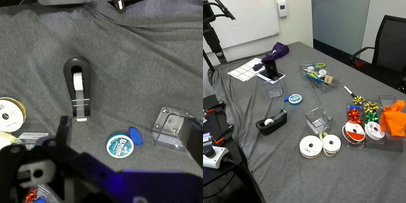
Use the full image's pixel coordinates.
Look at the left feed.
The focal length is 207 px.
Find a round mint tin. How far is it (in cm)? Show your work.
Location: (120, 145)
Opposite edges: (106, 145), (134, 145)
Apparent size = 134 - 106 = 28 px
Real size ≈ 8.0 cm
Depth = focal length × real size / apparent size = 207 × 8.0 / 28 = 59.1 cm
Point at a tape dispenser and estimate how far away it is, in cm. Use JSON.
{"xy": [79, 90], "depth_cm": 51.0}
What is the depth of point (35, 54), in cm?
52.5
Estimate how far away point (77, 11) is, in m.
0.486
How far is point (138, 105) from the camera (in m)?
0.577
